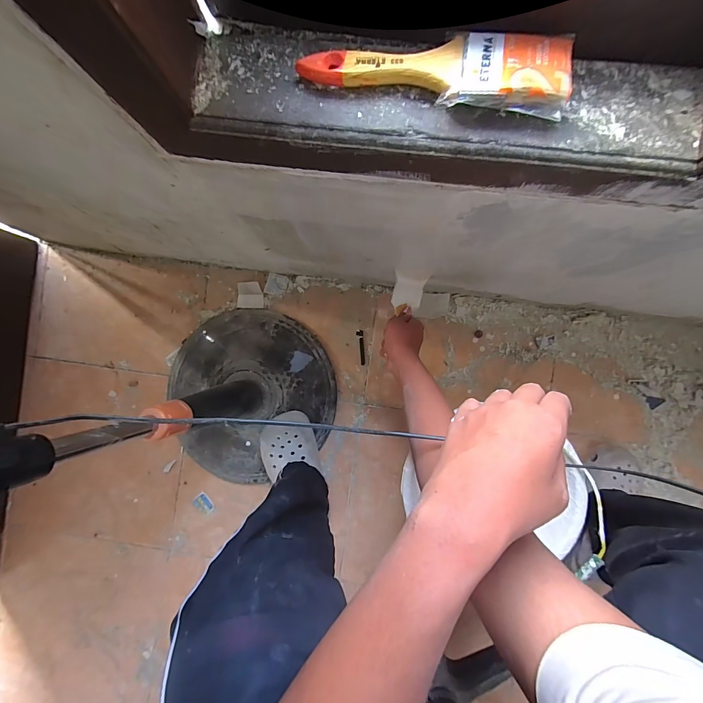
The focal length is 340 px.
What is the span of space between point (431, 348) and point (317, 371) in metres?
0.26

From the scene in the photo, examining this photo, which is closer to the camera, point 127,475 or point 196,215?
point 196,215

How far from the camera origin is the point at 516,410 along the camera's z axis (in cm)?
24.7

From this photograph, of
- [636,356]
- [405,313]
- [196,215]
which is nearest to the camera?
[196,215]

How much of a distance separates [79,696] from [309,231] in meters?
1.19

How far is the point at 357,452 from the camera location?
0.77 m

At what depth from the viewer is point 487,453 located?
0.23 meters

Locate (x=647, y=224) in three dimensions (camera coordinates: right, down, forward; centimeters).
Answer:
(28.1, -12.1, 32.3)

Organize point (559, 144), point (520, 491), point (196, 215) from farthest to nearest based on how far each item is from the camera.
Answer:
1. point (196, 215)
2. point (559, 144)
3. point (520, 491)

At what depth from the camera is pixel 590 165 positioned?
259 millimetres

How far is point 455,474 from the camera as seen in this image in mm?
232

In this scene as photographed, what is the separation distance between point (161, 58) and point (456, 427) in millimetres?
338

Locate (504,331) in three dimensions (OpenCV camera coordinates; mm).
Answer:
(339, -44, 750)

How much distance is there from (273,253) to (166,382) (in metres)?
0.43

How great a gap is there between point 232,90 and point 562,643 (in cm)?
46.4

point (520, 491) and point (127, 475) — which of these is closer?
point (520, 491)

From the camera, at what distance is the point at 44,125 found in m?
0.30

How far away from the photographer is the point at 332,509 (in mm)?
763

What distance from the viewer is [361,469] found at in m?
0.77

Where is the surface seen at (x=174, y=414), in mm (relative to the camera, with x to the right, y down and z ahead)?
(-227, 81, 436)

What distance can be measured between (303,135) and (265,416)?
1.880 ft

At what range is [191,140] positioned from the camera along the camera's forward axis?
0.30 meters
